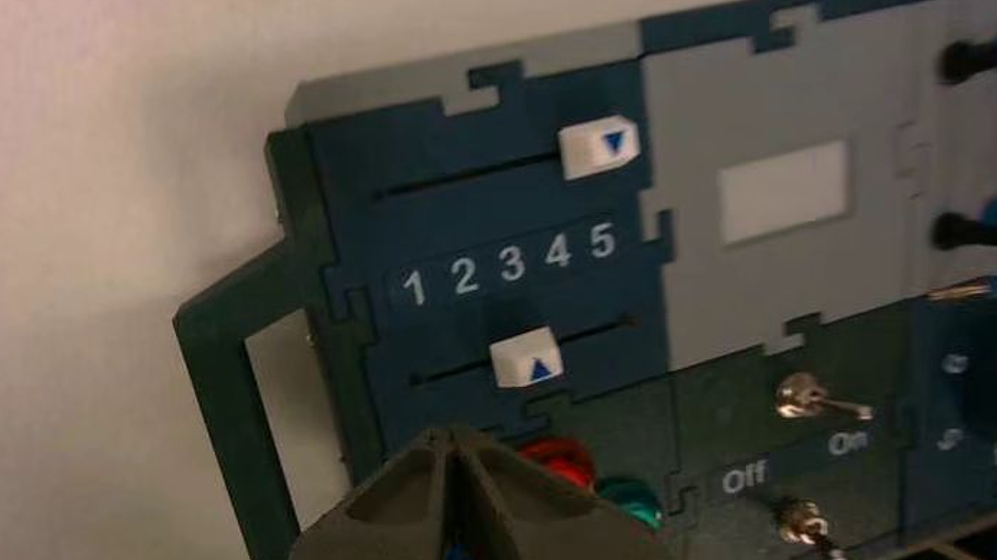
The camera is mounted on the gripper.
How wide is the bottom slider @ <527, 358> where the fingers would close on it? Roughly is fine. ~19 millimeters
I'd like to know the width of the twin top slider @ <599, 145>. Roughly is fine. ~20 millimeters
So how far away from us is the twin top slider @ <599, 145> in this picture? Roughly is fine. ~165 millimeters
